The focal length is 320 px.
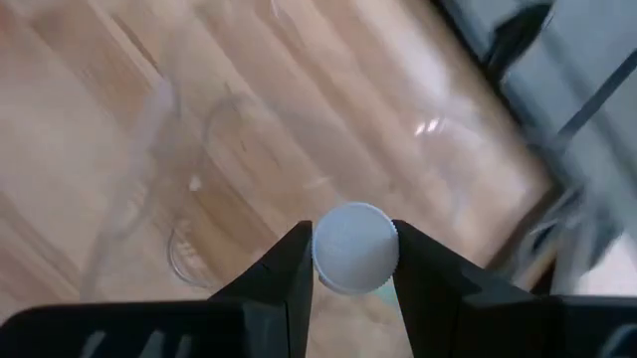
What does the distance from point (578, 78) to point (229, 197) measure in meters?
0.390

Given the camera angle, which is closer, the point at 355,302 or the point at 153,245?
the point at 153,245

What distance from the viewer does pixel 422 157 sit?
0.953ft

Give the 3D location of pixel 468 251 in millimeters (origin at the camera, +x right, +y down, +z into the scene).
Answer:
(133, 68, 298)

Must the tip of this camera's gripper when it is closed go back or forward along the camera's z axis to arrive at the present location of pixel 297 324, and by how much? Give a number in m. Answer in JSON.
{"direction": "back", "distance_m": 0.038}

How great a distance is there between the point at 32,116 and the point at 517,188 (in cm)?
40.1

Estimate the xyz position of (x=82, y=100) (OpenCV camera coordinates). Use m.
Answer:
(-0.166, -0.053, 0.217)

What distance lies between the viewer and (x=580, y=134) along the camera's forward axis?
13.59 inches

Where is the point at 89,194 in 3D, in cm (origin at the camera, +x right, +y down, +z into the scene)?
(-15.9, 1.1, 21.4)

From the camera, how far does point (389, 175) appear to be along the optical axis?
27.9 cm

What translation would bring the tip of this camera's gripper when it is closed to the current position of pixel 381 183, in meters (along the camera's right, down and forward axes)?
(0.038, -0.014, 0.168)

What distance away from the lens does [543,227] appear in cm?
31.4

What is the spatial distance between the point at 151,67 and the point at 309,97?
0.386ft

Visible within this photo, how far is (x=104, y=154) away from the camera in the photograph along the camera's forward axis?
21.8 centimetres

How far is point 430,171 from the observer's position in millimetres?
292

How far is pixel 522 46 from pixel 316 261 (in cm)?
35.8

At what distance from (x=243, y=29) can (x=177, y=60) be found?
0.184 ft

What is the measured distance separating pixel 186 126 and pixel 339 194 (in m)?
0.128

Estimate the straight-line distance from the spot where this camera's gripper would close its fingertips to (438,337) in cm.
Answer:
4.6

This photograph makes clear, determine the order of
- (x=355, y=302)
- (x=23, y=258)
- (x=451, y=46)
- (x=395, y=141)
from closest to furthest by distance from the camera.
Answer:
(x=23, y=258), (x=355, y=302), (x=395, y=141), (x=451, y=46)

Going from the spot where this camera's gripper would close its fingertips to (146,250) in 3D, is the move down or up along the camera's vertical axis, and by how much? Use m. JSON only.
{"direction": "down", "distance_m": 0.031}

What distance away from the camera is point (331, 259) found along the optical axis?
9.3cm

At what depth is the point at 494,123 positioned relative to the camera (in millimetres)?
317

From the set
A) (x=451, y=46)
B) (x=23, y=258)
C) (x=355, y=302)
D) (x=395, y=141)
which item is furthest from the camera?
(x=451, y=46)

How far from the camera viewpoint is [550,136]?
0.335m

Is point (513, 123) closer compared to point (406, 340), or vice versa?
point (406, 340)

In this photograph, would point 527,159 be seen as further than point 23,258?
Yes
